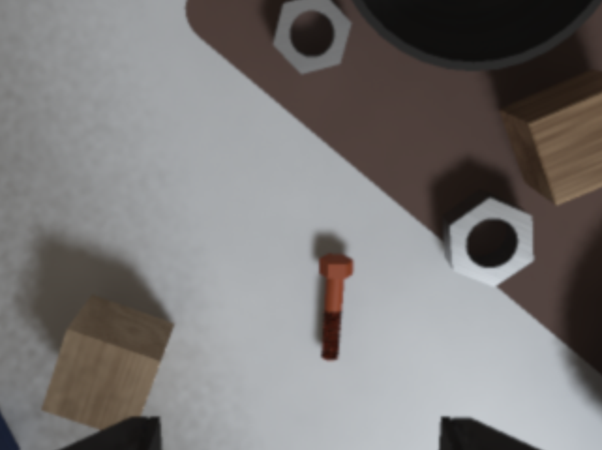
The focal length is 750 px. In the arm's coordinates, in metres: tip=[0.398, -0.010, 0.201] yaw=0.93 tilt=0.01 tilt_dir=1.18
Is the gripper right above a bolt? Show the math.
Bolt: pixel (332, 300)
Spot straight below the gripper: (296, 249)
Gap right in the picture: about 0.015 m
Gap up in the picture: about -0.020 m
Picture right, in the arm's axes = (cos(yaw), sin(yaw)) = (cos(0.93), sin(0.93)) = (0.598, 0.802)
Picture up, in the arm's axes = (-sin(yaw), cos(yaw)) = (-0.802, 0.598)
Move = gap right * picture right + gap up * picture up = 0.015 * (0.598, 0.802) + (-0.020) * (-0.802, 0.598) = (0.025, 0.000) m
Goal = tip + move = (0.398, -0.010) + (0.025, 0.000) = (0.423, -0.010) m
Length of the move = sqrt(0.025^2 + 0.000^2) = 0.025 m
Lined up (within 0.02 m)? 0.025 >= 0.02, so no
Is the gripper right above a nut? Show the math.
Nut: pixel (499, 257)
Spot straight below the gripper: (296, 249)
Gap right in the picture: about 0.083 m
Gap up in the picture: about -0.001 m
Picture right, in the arm's axes = (cos(yaw), sin(yaw)) = (cos(0.93), sin(0.93)) = (0.598, 0.802)
Picture up, in the arm's axes = (-sin(yaw), cos(yaw)) = (-0.802, 0.598)
Move = gap right * picture right + gap up * picture up = 0.083 * (0.598, 0.802) + (-0.001) * (-0.802, 0.598) = (0.050, 0.066) m
Goal = tip + move = (0.398, -0.010) + (0.050, 0.066) = (0.448, 0.056) m
Length of the move = sqrt(0.050^2 + 0.066^2) = 0.083 m
Lined up (within 0.02 m)? 0.083 >= 0.02, so no
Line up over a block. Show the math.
Block: pixel (580, 135)
Spot straight below the gripper: (296, 249)
Gap right in the picture: about 0.099 m
Gap up in the picture: about 0.053 m
Picture right, in the arm's axes = (cos(yaw), sin(yaw)) = (cos(0.93), sin(0.93)) = (0.598, 0.802)
Picture up, in the arm's axes = (-sin(yaw), cos(yaw)) = (-0.802, 0.598)
Move = gap right * picture right + gap up * picture up = 0.099 * (0.598, 0.802) + 0.053 * (-0.802, 0.598) = (0.017, 0.111) m
Goal = tip + move = (0.398, -0.010) + (0.017, 0.111) = (0.415, 0.101) m
Length of the move = sqrt(0.017^2 + 0.111^2) = 0.112 m
Already lined up (within 0.02 m)? 0.112 >= 0.02, so no
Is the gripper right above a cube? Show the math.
Cube: pixel (105, 364)
Spot straight below the gripper: (296, 249)
Gap right in the picture: about -0.074 m
Gap up in the picture: about -0.035 m
Picture right, in the arm's axes = (cos(yaw), sin(yaw)) = (cos(0.93), sin(0.93)) = (0.598, 0.802)
Picture up, in the arm's axes = (-sin(yaw), cos(yaw)) = (-0.802, 0.598)
Move = gap right * picture right + gap up * picture up = -0.074 * (0.598, 0.802) + (-0.035) * (-0.802, 0.598) = (-0.016, -0.080) m
Goal = tip + move = (0.398, -0.010) + (-0.016, -0.080) = (0.382, -0.090) m
Length of the move = sqrt((-0.016)^2 + (-0.080)^2) = 0.082 m
Lined up (within 0.02 m)? 0.082 >= 0.02, so no
